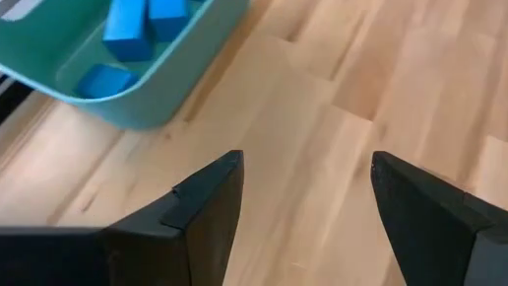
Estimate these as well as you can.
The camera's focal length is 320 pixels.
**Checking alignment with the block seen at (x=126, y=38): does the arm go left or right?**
left

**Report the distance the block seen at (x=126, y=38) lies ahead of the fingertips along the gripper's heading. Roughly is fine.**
16 centimetres

